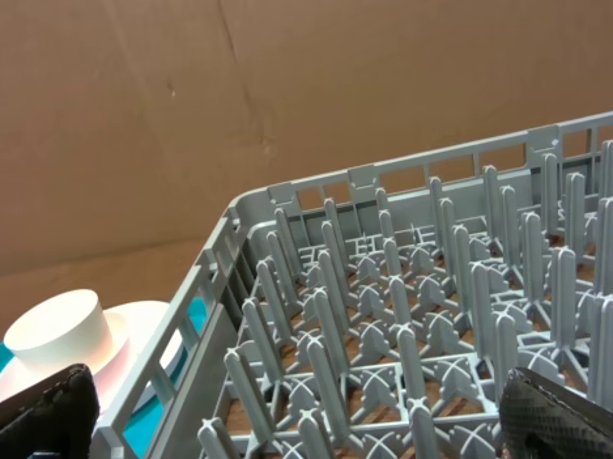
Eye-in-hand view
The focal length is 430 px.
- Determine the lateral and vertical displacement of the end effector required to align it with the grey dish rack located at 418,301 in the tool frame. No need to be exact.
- right: 11 cm; down: 14 cm
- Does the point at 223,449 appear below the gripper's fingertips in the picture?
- yes
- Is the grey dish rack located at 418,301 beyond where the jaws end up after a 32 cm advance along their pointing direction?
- no
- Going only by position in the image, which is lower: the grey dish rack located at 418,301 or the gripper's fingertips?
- the gripper's fingertips
